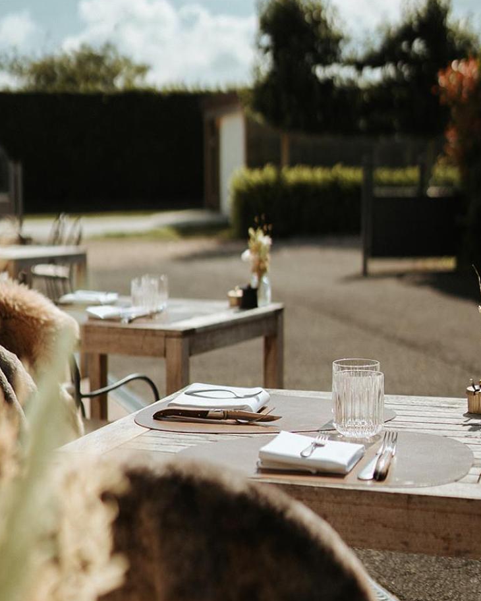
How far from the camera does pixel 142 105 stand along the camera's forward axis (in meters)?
28.2

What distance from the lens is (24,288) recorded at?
3.12 meters

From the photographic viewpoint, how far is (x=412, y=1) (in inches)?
871

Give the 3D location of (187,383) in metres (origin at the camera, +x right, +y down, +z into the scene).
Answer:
(-0.22, 0.34, 4.31)

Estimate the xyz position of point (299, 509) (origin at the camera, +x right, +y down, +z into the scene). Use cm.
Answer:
(6, 23, 115)

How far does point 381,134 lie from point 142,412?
20.0 m

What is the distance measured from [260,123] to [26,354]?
20.1 m

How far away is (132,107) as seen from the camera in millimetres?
28150

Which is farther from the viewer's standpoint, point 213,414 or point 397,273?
point 397,273

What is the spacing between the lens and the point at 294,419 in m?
2.50

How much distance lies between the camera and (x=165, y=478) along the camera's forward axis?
3.76 feet

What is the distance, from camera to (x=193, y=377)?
706cm

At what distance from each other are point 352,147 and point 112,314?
20157 millimetres

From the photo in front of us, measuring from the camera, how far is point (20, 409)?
1816mm

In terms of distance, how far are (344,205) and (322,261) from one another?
494 centimetres

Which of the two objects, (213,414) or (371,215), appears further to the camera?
(371,215)

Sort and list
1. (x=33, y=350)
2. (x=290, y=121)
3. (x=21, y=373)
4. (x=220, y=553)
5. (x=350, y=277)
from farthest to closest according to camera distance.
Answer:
(x=290, y=121) > (x=350, y=277) > (x=33, y=350) > (x=21, y=373) > (x=220, y=553)

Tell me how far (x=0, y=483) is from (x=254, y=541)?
0.63 metres

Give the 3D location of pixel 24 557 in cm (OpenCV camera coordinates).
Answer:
(-8, 10, 40)

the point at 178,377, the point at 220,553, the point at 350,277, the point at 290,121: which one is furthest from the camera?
the point at 290,121

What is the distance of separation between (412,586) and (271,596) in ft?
8.56

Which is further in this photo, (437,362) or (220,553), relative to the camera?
(437,362)

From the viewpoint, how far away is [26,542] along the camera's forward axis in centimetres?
40
